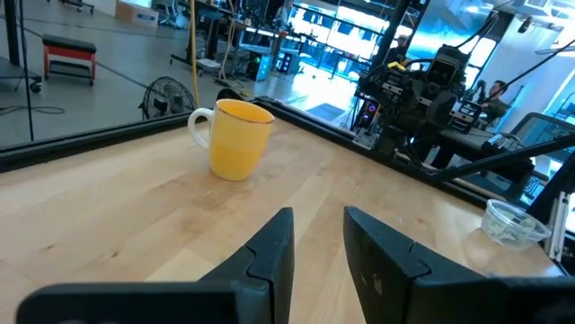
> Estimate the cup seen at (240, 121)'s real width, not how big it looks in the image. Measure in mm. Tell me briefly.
It measures about 120 millimeters.
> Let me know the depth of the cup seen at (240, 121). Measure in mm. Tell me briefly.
Somewhere near 384 millimeters.
